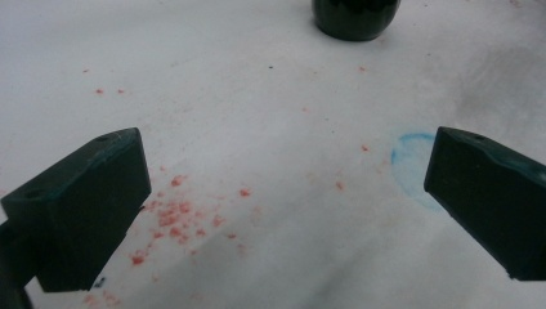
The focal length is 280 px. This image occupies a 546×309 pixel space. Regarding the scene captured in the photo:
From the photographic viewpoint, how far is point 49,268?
56 mm

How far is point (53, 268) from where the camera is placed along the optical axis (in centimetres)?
5.6
